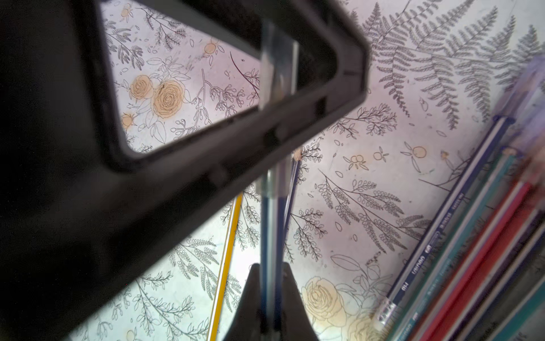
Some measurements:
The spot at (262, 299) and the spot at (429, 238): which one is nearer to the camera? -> spot at (262, 299)
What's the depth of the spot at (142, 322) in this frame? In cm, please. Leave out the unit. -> 17.1
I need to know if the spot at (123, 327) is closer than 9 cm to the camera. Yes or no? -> No.
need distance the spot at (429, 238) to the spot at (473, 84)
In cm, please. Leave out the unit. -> 10.8
